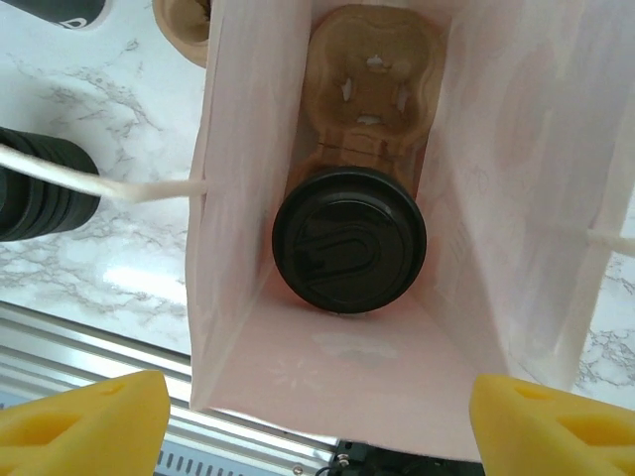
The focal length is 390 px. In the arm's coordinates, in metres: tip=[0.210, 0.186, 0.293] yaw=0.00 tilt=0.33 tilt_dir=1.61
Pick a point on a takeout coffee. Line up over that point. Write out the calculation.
Takeout coffee: pixel (349, 253)
Spot straight below the gripper: (324, 281)
Error right in the image ≈ 0.014 m
Error up in the image ≈ 0.016 m
Image right, in the arm's axes = (cos(yaw), sin(yaw)) = (cos(0.00), sin(0.00)) = (1.000, 0.000)
Image up, in the arm's axes = (-sin(yaw), cos(yaw)) = (0.000, 1.000)
Move = error right * image right + error up * image up = 0.014 * (1.000, 0.000) + 0.016 * (0.000, 1.000) = (0.014, 0.016) m
Goal = tip + move = (0.210, 0.186) + (0.014, 0.016) = (0.224, 0.202) m
Distance to move = sqrt(0.014^2 + 0.016^2) = 0.021 m
Lined up to begin with (within 0.02 m)? 0.021 >= 0.02, so no
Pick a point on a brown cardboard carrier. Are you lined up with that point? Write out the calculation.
Brown cardboard carrier: pixel (372, 79)
Spot straight below the gripper: (324, 281)
Error right in the image ≈ 0.041 m
Error up in the image ≈ 0.152 m
Image right, in the arm's axes = (cos(yaw), sin(yaw)) = (cos(0.00), sin(0.00)) = (1.000, 0.000)
Image up, in the arm's axes = (-sin(yaw), cos(yaw)) = (0.000, 1.000)
Move = error right * image right + error up * image up = 0.041 * (1.000, 0.000) + 0.152 * (0.000, 1.000) = (0.041, 0.152) m
Goal = tip + move = (0.210, 0.186) + (0.041, 0.152) = (0.251, 0.338) m
Distance to move = sqrt(0.041^2 + 0.152^2) = 0.157 m
Lined up (within 0.02 m)? 0.157 >= 0.02, so no
